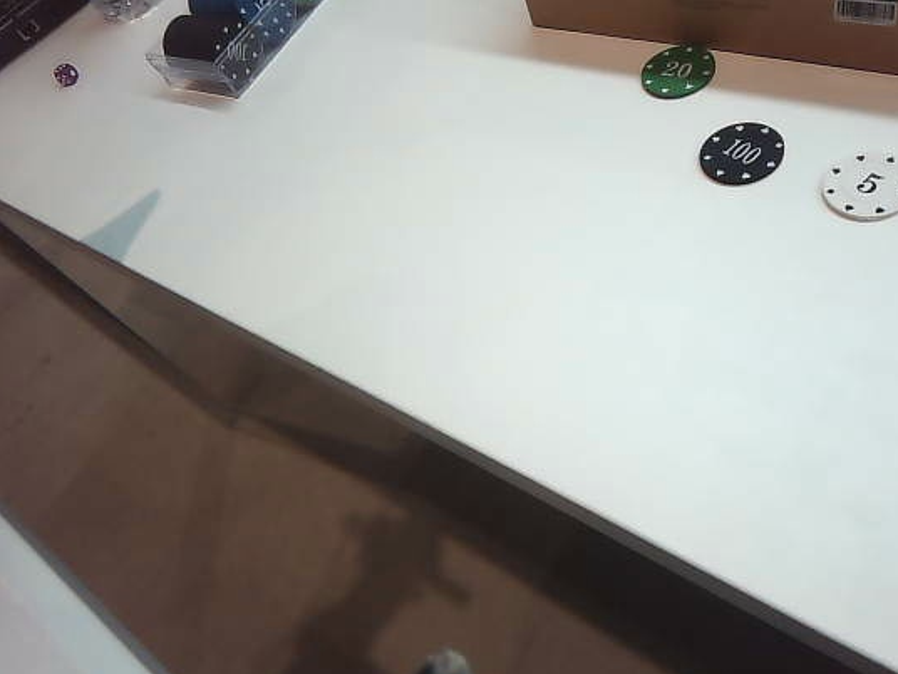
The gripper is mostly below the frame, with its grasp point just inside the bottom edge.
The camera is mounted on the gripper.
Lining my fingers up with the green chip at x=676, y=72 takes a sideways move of 86 mm right.
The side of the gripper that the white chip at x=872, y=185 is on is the right.
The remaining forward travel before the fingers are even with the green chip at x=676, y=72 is 368 mm.
